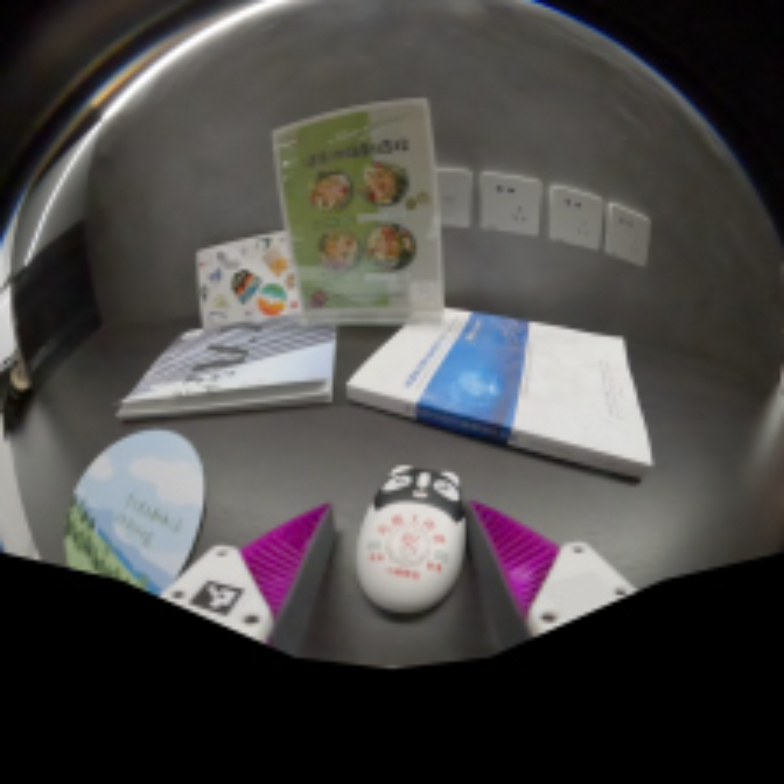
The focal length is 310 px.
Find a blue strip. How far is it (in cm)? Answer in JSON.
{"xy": [474, 390], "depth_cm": 27.7}
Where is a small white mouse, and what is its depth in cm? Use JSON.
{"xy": [411, 537], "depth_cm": 12.7}
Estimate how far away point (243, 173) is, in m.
0.38
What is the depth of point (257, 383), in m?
0.31
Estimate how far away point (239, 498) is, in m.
0.21
